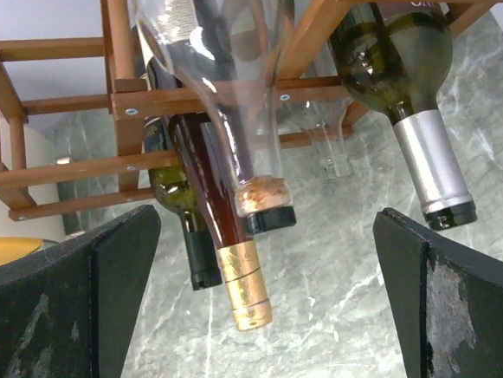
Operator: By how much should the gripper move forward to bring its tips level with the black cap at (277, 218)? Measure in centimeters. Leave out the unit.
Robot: 1.9
